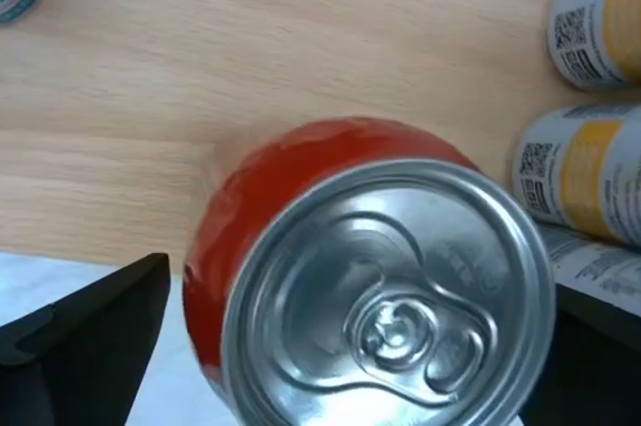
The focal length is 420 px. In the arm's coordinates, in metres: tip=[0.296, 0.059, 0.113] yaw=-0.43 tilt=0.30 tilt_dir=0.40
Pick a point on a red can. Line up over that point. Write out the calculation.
Red can: at (375, 298)
Going straight down, the gripper lands at: (312, 270)
Error right in the picture ≈ -0.002 m
Error up in the picture ≈ 0.008 m (measured in the arm's xy plane; from this camera angle, the point appears below the landing spot)
Picture right, in the arm's axes = (cos(yaw), sin(yaw)) = (cos(-0.43), sin(-0.43)) = (0.909, -0.417)
Picture up, in the arm's axes = (-sin(yaw), cos(yaw)) = (0.417, 0.909)
Move = error right × picture right + error up × picture up = -0.002 × (0.909, -0.417) + 0.008 × (0.417, 0.909) = (0.002, 0.008) m
New position = tip + move = (0.296, 0.059) + (0.002, 0.008) = (0.298, 0.067) m
Length of the move = √(0.002² + 0.008²) = 0.008 m
Lined up already (within 0.02 m)? 0.008 < 0.02, so yes
